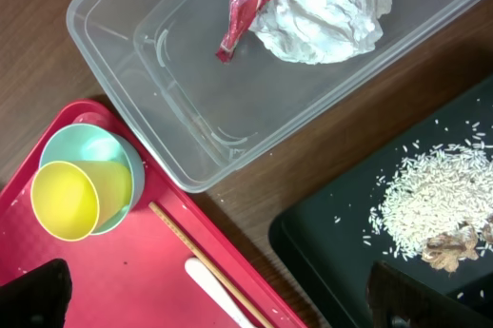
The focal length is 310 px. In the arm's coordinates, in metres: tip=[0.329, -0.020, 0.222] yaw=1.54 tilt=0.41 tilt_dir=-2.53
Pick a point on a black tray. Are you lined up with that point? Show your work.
Black tray: at (323, 252)
Where the gripper would land: (275, 174)
Gap right in the image ≈ 0.050 m
Gap up in the image ≈ -0.078 m
Image right, in the arm's axes = (cos(yaw), sin(yaw)) = (cos(1.54), sin(1.54)) = (0.031, 1.000)
Image up, in the arm's axes = (-sin(yaw), cos(yaw)) = (-1.000, 0.031)
Move = gap right × image right + gap up × image up = 0.050 × (0.031, 1.000) + (-0.078) × (-1.000, 0.031) = (0.080, 0.048) m
New position = tip + move = (0.329, -0.020) + (0.080, 0.048) = (0.409, 0.028) m
Distance to move = √(0.080² + 0.048²) = 0.093 m
Lined up (within 0.02 m)? 0.093 ≥ 0.02, so no
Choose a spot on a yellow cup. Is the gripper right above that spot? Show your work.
Yellow cup: at (82, 189)
Where the gripper would land: (275, 174)
Gap right in the image ≈ -0.189 m
Gap up in the image ≈ -0.017 m
Image right, in the arm's axes = (cos(yaw), sin(yaw)) = (cos(1.54), sin(1.54)) = (0.031, 1.000)
Image up, in the arm's axes = (-sin(yaw), cos(yaw)) = (-1.000, 0.031)
Move = gap right × image right + gap up × image up = -0.189 × (0.031, 1.000) + (-0.017) × (-1.000, 0.031) = (0.011, -0.190) m
New position = tip + move = (0.329, -0.020) + (0.011, -0.190) = (0.340, -0.210) m
Distance to move = √(0.011² + (-0.190)²) = 0.190 m
Lined up (within 0.02 m)? 0.190 ≥ 0.02, so no
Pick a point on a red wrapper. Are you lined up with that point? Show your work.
Red wrapper: at (241, 6)
Where the gripper would land: (275, 174)
Gap right in the image ≈ -0.033 m
Gap up in the image ≈ 0.158 m
Image right, in the arm's axes = (cos(yaw), sin(yaw)) = (cos(1.54), sin(1.54)) = (0.031, 1.000)
Image up, in the arm's axes = (-sin(yaw), cos(yaw)) = (-1.000, 0.031)
Move = gap right × image right + gap up × image up = -0.033 × (0.031, 1.000) + 0.158 × (-1.000, 0.031) = (-0.159, -0.028) m
New position = tip + move = (0.329, -0.020) + (-0.159, -0.028) = (0.170, -0.048) m
Distance to move = √((-0.159)² + (-0.028)²) = 0.161 m
Lined up (within 0.02 m)? 0.161 ≥ 0.02, so no
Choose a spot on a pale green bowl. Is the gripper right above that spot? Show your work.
Pale green bowl: at (82, 142)
Where the gripper would land: (275, 174)
Gap right in the image ≈ -0.214 m
Gap up in the image ≈ 0.029 m
Image right, in the arm's axes = (cos(yaw), sin(yaw)) = (cos(1.54), sin(1.54)) = (0.031, 1.000)
Image up, in the arm's axes = (-sin(yaw), cos(yaw)) = (-1.000, 0.031)
Move = gap right × image right + gap up × image up = -0.214 × (0.031, 1.000) + 0.029 × (-1.000, 0.031) = (-0.036, -0.213) m
New position = tip + move = (0.329, -0.020) + (-0.036, -0.213) = (0.293, -0.233) m
Distance to move = √((-0.036)² + (-0.213)²) = 0.216 m
Lined up (within 0.02 m)? 0.216 ≥ 0.02, so no
